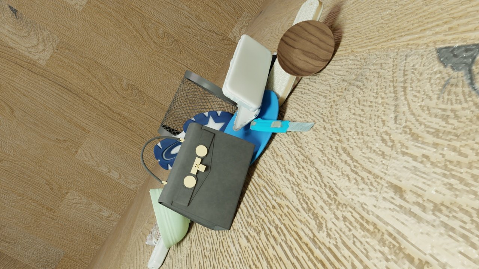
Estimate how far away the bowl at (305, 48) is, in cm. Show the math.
Opposite edges: (277, 48), (334, 48)
Real size across the view ≈ 11.7 cm
Apparent size = 334 - 277 = 57 px
Focal length ≈ 340 px
Distance from the camera = focal length · real size / apparent size = 340 · 11.7 / 57 = 69.8 cm
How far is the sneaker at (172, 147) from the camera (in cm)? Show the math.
Opposite edges: (158, 163), (229, 112)
Real size across the view ≈ 25.1 cm
Apparent size = √((229 - 158)² + (163 - 112)²) = 87 px
Distance from the camera = focal length · real size / apparent size = 340 · 25.1 / 87 = 98.1 cm
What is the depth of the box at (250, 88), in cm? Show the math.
Opposite edges: (255, 39), (233, 129)
Real size across the view ≈ 21.4 cm
Apparent size = √((255 - 233)² + (129 - 39)²) = 93 px
Distance from the camera = focal length · real size / apparent size = 340 · 21.4 / 93 = 78.2 cm
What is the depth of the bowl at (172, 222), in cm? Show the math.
Opposite edges: (150, 189), (169, 247)
Real size across the view ≈ 15.3 cm
Apparent size = √((169 - 150)² + (247 - 189)²) = 61 px
Distance from the camera = focal length · real size / apparent size = 340 · 15.3 / 61 = 85.3 cm
